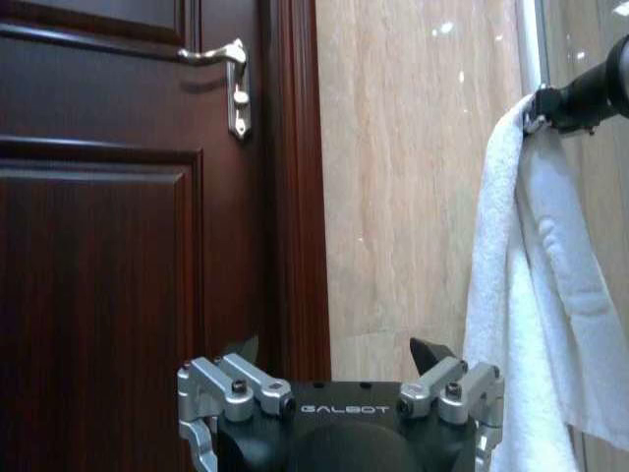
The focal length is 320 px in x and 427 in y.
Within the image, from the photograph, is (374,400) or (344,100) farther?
(344,100)

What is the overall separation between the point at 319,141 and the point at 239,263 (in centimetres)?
22.5

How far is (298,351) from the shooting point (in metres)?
0.509

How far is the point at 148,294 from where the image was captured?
1.798 feet

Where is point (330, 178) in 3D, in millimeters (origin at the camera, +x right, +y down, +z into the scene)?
(15, -76, 567)

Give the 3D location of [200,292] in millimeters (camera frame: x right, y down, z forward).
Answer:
(-218, 76, 575)

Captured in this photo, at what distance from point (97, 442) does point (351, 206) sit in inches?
20.07

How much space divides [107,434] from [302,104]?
1.698 ft

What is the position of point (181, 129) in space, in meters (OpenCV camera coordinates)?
(-0.259, -0.147, 0.587)

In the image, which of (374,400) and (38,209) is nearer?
(374,400)

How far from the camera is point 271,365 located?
0.568 m

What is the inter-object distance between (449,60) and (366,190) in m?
0.301

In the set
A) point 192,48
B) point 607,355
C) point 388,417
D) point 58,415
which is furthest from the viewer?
point 192,48

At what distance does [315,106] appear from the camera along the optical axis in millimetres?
548

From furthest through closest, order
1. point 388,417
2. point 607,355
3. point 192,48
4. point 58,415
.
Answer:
point 192,48 → point 58,415 → point 607,355 → point 388,417

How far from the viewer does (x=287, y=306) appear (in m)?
0.522

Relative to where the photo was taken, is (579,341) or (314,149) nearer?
(579,341)

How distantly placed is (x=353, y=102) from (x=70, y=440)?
2.072 feet

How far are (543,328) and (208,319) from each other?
20.78 inches

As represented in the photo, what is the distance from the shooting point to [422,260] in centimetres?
61.2

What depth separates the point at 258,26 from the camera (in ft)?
2.125

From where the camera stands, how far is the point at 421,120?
64.1 cm

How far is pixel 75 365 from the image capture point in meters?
0.506
